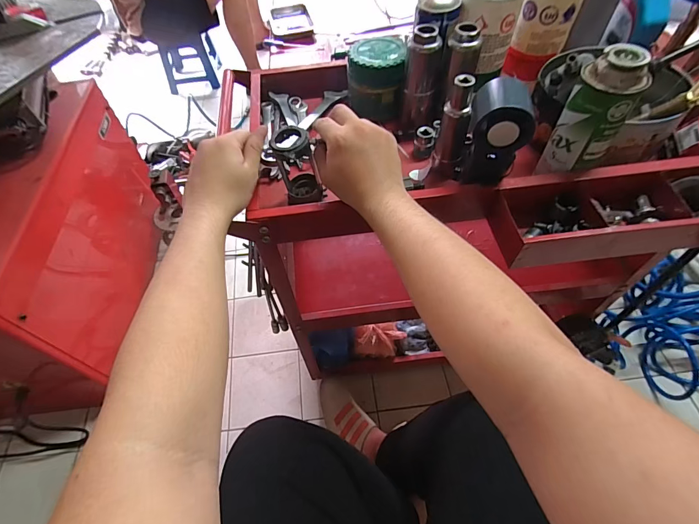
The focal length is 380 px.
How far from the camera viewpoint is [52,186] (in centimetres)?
83.3

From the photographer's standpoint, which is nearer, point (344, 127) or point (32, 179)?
point (344, 127)

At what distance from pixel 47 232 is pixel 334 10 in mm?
2019

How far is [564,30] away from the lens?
1.927ft

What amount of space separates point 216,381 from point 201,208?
199 millimetres

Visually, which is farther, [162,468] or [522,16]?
[522,16]

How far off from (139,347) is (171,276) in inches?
3.18

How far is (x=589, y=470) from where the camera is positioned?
0.190 meters

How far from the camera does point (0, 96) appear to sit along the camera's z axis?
704 millimetres

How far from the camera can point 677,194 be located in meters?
0.470

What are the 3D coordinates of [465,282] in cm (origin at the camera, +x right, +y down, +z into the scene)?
(8.6, 1.5, 28.7)

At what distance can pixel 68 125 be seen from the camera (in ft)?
3.020

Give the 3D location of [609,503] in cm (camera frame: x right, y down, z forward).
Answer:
(11.9, 11.1, 17.9)

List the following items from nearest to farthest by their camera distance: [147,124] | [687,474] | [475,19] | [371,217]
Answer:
[687,474]
[371,217]
[475,19]
[147,124]

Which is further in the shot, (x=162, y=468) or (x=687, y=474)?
(x=162, y=468)

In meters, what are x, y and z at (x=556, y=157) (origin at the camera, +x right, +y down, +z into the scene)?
(0.265, -0.134, 0.497)

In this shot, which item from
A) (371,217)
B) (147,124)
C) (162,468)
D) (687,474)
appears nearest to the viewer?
(687,474)

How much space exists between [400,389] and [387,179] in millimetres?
743

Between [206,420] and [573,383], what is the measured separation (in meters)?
0.227

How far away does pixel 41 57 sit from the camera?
79.4 cm

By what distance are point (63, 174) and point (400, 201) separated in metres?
0.902

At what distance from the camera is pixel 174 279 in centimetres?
31.2

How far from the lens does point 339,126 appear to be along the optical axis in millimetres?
422
